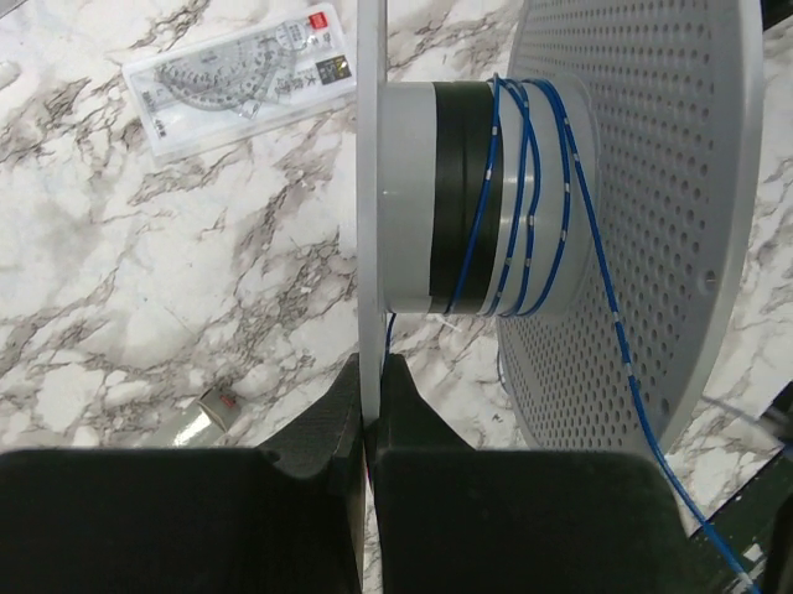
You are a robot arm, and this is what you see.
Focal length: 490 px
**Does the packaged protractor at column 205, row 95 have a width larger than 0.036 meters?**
yes

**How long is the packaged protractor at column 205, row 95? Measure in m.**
0.172 meters

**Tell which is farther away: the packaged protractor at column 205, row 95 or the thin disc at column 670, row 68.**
the packaged protractor

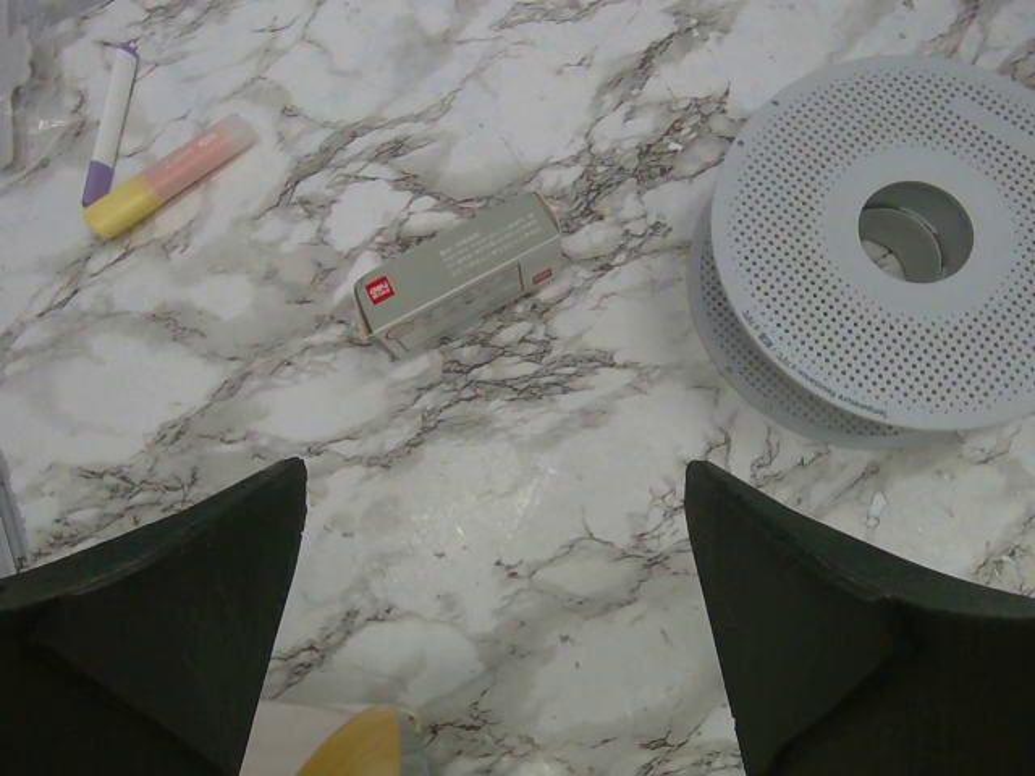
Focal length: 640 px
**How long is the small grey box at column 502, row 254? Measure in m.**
0.115 meters

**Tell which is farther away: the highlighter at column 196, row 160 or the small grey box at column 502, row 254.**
the highlighter

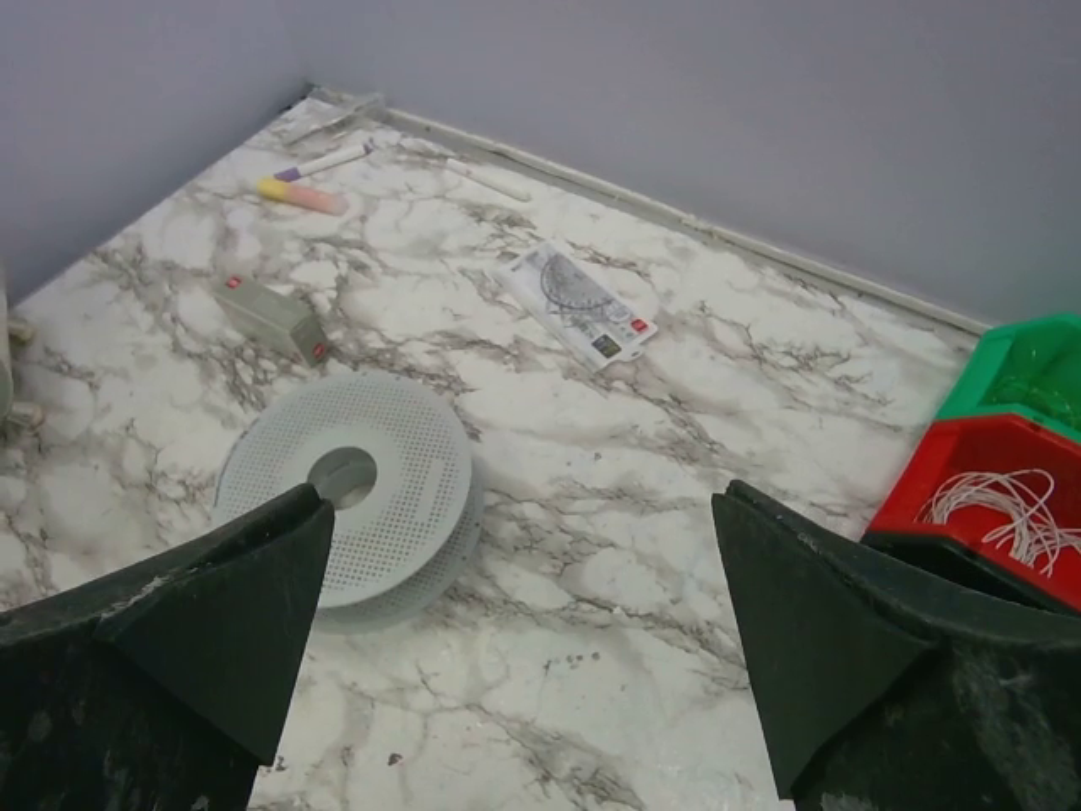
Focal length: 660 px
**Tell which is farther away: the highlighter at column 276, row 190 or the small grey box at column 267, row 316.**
the highlighter

